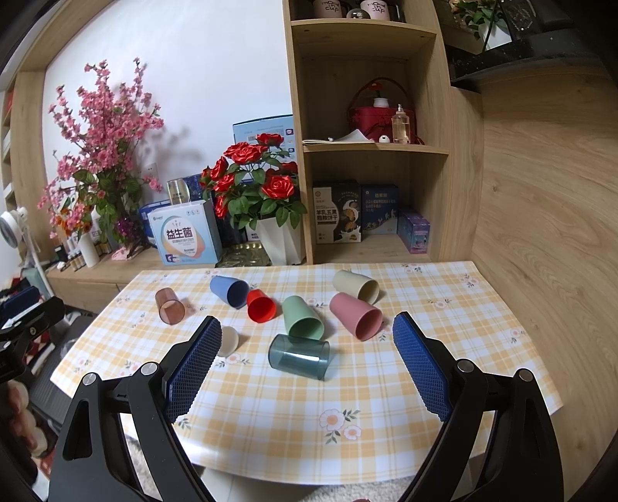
Compute the depth of the teal cup at x=299, y=356 in camera coordinates.
(a) 8.5 centimeters
(b) 35.9 centimeters
(c) 13.8 centimeters
(d) 22.2 centimeters
b
Checking: how far is the teal cup at x=299, y=356 from the point at x=362, y=348?
(a) 14.0 centimeters
(b) 20.3 centimeters
a
is the point at x=362, y=348 more distant from the lens than the point at x=287, y=137
(a) No
(b) Yes
a
how far away is the point at x=278, y=100 from the point at x=194, y=76
(a) 44.0 centimeters
(b) 92.6 centimeters
(c) 9.9 centimeters
(d) 20.9 centimeters
a
